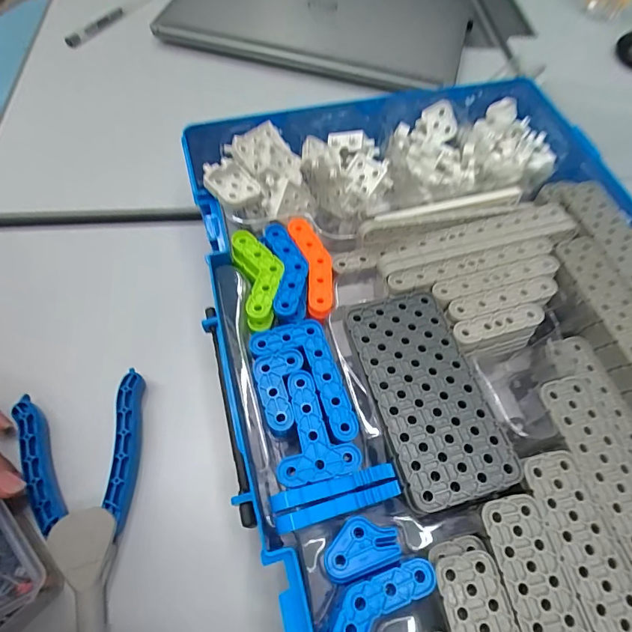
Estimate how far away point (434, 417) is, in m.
0.20
